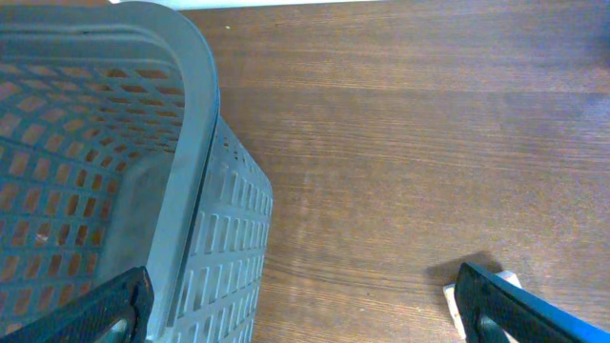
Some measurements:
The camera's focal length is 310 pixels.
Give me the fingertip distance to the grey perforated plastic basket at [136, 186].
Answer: 43.4 cm.
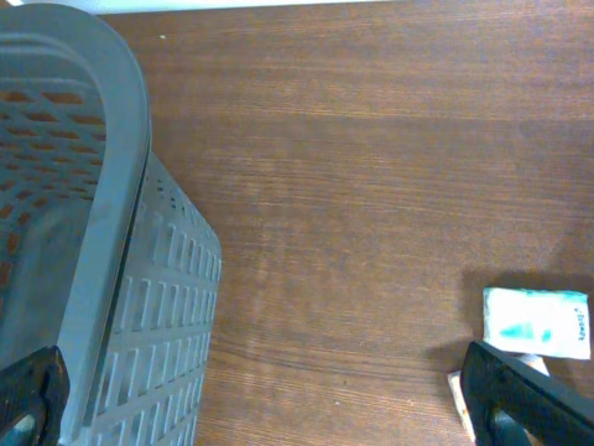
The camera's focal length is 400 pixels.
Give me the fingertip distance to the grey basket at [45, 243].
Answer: 42.1 cm.
